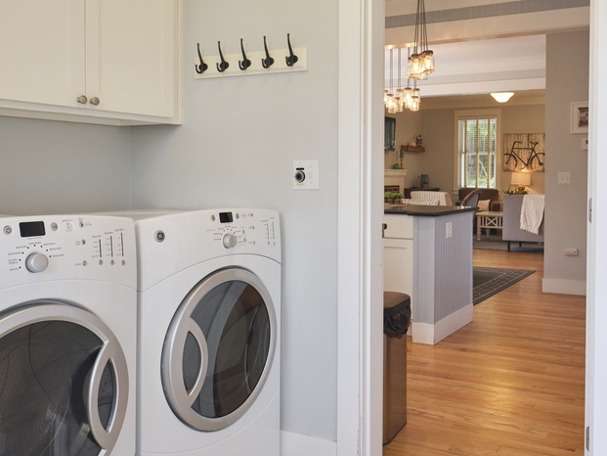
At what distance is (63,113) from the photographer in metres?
2.35

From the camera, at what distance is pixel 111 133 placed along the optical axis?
2902 mm

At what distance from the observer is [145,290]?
2.02m

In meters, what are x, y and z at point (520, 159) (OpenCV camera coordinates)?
(3.93, -1.23, 11.85)

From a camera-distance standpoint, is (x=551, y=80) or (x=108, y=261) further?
(x=551, y=80)

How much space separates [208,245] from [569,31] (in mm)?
4678

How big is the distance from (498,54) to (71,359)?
298 inches

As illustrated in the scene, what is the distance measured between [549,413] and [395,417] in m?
0.76

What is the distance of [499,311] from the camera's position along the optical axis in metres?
5.27

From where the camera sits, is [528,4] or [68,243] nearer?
[68,243]

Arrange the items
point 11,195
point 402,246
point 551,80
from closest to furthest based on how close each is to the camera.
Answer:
1. point 11,195
2. point 402,246
3. point 551,80

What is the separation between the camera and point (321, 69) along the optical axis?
96.3 inches

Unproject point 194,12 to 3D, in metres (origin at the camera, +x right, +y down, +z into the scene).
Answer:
(-0.44, -0.87, 2.73)

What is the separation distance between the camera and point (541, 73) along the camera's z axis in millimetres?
8394

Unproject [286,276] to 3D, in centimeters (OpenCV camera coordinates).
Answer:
(-6, 18, 261)

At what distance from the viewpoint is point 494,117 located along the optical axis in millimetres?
12199

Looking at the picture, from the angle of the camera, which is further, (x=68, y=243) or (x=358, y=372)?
(x=358, y=372)

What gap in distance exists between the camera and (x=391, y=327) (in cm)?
282

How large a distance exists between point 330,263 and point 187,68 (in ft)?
3.28

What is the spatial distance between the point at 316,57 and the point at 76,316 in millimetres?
1239

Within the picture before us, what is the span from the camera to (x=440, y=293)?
14.6 feet

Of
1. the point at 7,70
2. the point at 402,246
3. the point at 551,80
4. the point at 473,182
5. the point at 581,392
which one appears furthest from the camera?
the point at 473,182

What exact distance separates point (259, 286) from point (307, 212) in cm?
33
